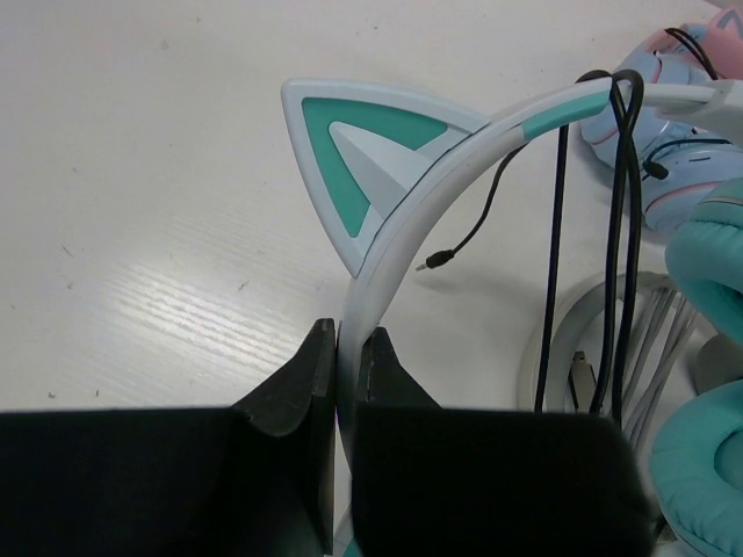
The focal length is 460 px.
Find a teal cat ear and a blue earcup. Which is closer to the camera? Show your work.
Teal cat ear: pixel (367, 142), depth ~ 11.3 cm
Blue earcup: pixel (694, 167), depth ~ 29.8 cm
Depths: 11.3 < 29.8
Closer to the camera: teal cat ear
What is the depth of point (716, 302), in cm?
14.6
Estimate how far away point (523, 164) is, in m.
0.358
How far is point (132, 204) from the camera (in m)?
0.307
